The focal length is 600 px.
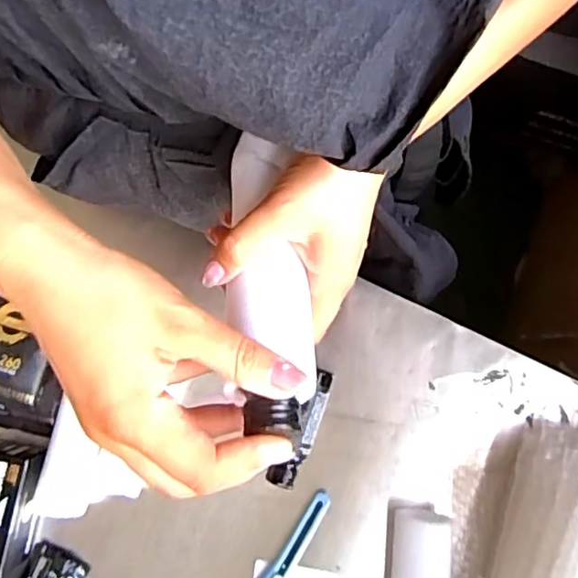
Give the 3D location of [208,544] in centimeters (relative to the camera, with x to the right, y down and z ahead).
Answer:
(-7.4, 23.3, 59.7)

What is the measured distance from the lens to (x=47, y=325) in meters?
0.26

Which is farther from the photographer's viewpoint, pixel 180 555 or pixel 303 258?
pixel 180 555

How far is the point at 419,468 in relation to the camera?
0.58 meters

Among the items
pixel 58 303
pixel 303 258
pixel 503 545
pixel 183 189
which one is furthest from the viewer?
pixel 503 545

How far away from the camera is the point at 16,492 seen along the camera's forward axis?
1.827 feet

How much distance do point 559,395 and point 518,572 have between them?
163 mm

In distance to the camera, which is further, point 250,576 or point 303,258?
point 250,576

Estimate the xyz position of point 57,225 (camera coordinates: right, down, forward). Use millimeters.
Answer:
(-100, -29, 264)

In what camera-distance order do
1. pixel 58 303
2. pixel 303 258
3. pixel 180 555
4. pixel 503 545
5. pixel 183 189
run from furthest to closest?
pixel 180 555, pixel 503 545, pixel 183 189, pixel 303 258, pixel 58 303

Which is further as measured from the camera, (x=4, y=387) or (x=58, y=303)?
(x=4, y=387)

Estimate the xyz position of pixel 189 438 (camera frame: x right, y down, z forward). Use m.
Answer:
(-0.041, 0.061, 0.266)

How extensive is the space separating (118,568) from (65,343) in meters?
0.42

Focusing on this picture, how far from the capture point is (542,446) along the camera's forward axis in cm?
54.1

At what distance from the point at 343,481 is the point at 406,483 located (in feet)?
0.19

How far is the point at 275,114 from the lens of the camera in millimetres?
243

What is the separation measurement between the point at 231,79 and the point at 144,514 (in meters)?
0.48

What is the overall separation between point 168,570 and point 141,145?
0.41 metres

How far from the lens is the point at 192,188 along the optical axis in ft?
1.38

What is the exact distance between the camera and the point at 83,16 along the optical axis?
8.83 inches

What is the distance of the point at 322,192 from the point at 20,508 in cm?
43.5

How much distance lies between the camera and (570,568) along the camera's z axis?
18.77 inches

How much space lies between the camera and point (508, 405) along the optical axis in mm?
587
